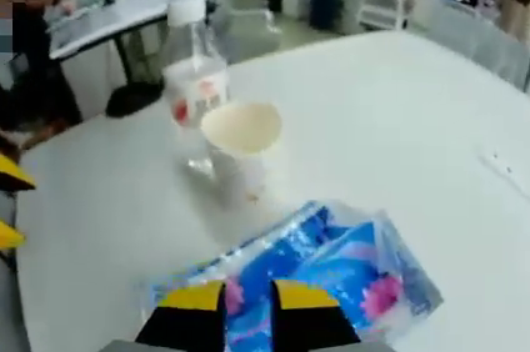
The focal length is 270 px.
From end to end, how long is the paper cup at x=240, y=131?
8.8 cm

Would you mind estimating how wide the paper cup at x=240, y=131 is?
5.0 cm

